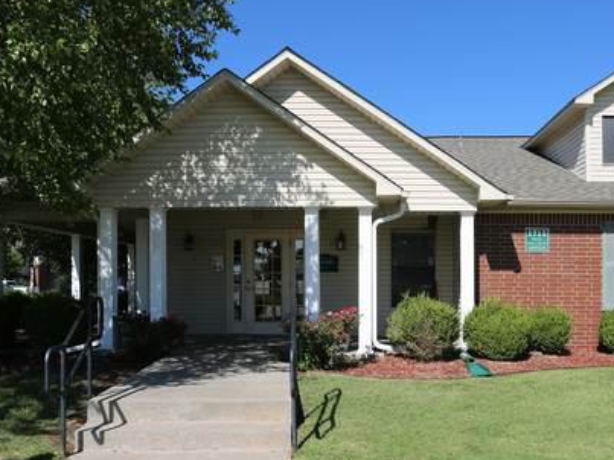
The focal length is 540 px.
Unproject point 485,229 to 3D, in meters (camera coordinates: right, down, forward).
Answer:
(3.56, -0.01, 10.43)

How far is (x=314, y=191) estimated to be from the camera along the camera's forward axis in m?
9.10

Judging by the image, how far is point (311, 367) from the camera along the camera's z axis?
28.5 ft

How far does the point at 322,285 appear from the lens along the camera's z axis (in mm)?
12037

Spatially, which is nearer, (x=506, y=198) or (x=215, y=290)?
(x=506, y=198)

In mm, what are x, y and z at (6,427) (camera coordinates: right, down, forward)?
(-3358, 2229, 6268)

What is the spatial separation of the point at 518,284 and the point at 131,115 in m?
7.59

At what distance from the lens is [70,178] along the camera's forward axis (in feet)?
25.2

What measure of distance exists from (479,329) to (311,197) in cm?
373

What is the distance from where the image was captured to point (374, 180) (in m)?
9.01

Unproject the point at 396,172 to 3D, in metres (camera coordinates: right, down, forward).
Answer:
(1.71, -1.07, 10.06)

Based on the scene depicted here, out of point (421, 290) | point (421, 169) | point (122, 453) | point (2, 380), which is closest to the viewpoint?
point (122, 453)

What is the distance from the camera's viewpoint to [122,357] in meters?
9.34

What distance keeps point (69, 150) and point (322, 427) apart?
16.2ft

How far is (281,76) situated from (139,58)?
3.30 metres

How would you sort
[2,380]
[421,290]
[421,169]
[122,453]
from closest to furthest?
[122,453] < [2,380] < [421,169] < [421,290]

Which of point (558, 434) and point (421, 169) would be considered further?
point (421, 169)

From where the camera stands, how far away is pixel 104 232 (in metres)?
9.42

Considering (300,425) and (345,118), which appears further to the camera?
(345,118)

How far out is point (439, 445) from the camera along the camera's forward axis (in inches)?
207

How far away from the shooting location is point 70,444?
18.8 feet

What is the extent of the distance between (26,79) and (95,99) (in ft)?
3.44

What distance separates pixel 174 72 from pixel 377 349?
19.8 feet
